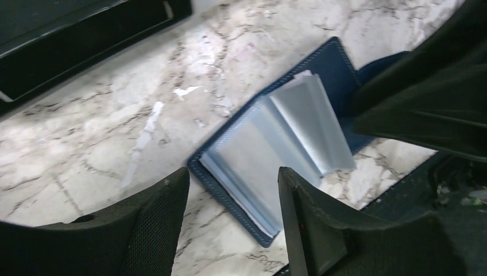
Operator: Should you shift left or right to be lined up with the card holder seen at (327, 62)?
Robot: Right
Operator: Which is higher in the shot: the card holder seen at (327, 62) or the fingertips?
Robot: The card holder seen at (327, 62)
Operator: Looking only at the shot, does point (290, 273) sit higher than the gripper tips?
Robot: No
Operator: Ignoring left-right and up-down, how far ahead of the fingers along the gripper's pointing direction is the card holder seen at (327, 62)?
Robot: Around 9.1 centimetres
